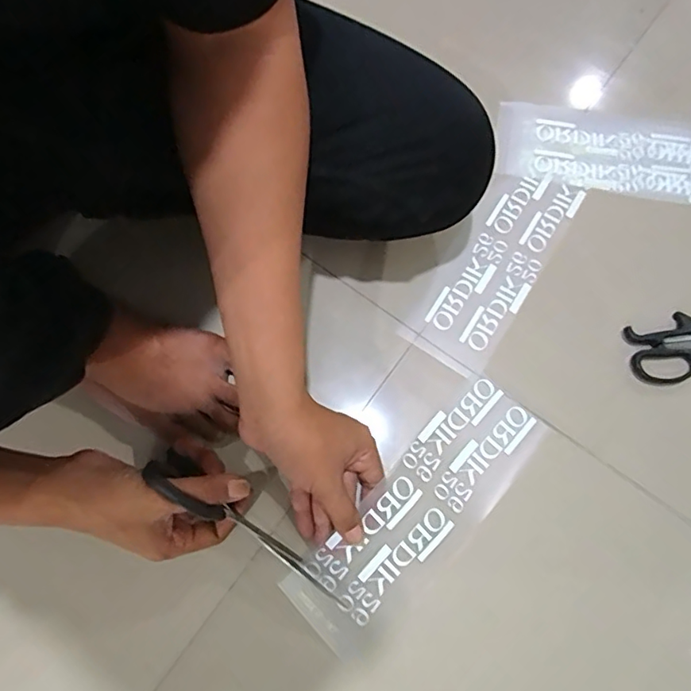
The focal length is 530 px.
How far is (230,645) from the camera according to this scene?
0.465 m

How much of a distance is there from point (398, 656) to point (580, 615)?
16.2cm

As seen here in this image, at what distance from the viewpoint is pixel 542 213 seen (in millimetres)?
564

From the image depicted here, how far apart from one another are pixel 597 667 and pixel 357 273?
41.3 cm

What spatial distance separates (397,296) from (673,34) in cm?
91.1

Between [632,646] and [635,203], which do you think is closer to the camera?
[632,646]

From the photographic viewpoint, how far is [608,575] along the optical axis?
47.1 cm

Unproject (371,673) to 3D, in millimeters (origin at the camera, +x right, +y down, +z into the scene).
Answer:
(22, 282, 460)

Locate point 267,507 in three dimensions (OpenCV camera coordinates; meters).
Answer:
(-0.072, 0.148, 0.490)

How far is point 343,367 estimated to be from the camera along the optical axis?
0.575 m

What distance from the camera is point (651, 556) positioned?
18.41 inches

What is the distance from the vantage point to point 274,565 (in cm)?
48.2

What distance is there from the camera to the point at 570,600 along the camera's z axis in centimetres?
47.1

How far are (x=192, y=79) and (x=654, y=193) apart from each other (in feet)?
1.584

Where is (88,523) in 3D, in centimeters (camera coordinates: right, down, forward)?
(-18.8, 13.0, 39.1)

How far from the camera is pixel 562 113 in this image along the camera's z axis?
607 millimetres

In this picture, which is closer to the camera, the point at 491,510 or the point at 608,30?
the point at 491,510

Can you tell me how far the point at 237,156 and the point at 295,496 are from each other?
10.97 inches

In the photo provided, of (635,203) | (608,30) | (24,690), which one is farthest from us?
(608,30)

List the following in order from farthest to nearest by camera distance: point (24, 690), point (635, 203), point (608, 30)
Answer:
point (608, 30)
point (635, 203)
point (24, 690)

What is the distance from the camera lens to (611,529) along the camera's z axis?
481 millimetres

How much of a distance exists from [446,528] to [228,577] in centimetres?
20.0
